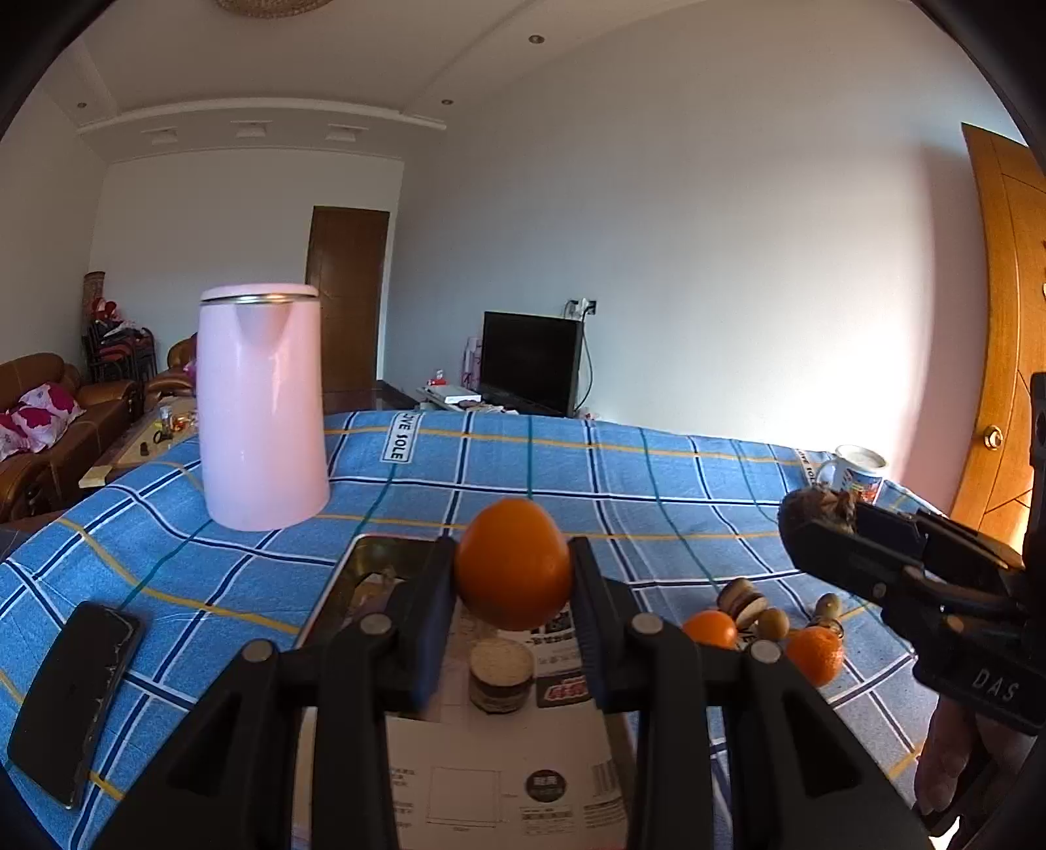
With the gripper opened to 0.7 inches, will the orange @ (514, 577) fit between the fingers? no
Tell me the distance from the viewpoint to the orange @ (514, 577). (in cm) 9.8 centimetres
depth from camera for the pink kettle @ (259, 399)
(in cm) 28.2 centimetres
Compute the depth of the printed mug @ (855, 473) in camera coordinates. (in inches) 16.1 inches
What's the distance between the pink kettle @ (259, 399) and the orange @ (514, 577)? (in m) 0.288 metres
